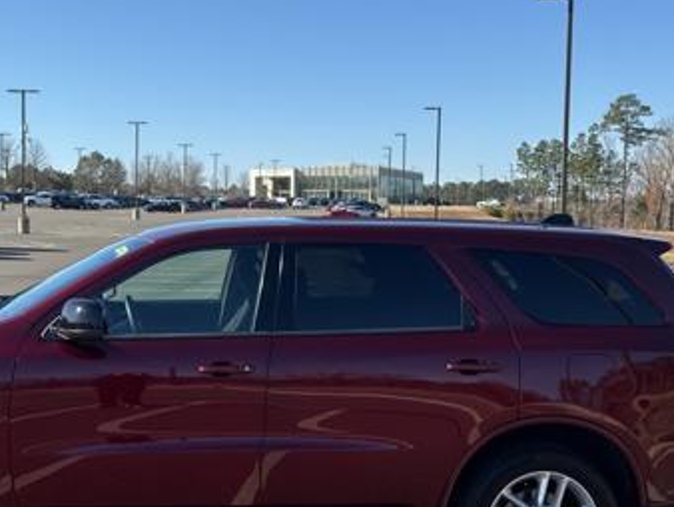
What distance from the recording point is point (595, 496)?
434 cm

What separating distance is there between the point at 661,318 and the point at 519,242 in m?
0.76

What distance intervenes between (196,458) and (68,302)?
0.88 metres

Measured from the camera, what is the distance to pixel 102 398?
12.4 ft

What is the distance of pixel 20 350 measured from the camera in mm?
3762

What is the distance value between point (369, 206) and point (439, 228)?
76.3 m

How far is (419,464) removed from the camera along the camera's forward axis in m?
4.11

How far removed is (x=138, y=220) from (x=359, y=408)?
66221 mm

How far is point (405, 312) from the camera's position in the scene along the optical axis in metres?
4.24

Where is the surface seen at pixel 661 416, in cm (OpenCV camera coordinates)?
(151, 76, 439)

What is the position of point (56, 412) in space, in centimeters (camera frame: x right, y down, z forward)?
(-121, 69, 375)

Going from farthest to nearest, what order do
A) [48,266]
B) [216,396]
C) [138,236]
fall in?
[48,266]
[138,236]
[216,396]

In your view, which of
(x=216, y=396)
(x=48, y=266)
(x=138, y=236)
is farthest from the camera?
(x=48, y=266)

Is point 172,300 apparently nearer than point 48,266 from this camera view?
Yes

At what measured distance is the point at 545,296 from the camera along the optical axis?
441 centimetres

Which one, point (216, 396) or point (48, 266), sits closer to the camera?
point (216, 396)

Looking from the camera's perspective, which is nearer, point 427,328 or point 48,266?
point 427,328

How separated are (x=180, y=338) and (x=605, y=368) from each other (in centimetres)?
197

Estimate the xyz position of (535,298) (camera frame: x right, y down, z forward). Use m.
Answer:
(0.94, 0.21, 4.39)

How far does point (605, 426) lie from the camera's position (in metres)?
4.30

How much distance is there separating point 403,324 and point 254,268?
2.44 ft

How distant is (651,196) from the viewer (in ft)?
247

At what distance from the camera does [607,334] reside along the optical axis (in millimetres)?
4376
